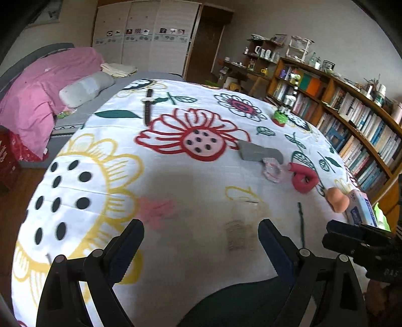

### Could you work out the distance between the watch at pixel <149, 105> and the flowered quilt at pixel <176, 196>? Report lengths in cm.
19.9

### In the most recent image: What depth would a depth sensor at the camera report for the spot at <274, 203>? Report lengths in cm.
19.6

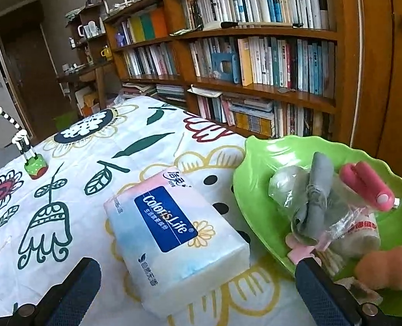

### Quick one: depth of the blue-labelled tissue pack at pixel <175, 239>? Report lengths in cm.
17.3

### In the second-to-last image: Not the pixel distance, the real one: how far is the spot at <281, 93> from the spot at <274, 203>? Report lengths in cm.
172.3

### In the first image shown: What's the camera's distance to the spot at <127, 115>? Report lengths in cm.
25.8

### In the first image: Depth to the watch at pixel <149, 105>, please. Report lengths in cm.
26.4

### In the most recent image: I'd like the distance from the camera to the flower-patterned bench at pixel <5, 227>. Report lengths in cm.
28.1

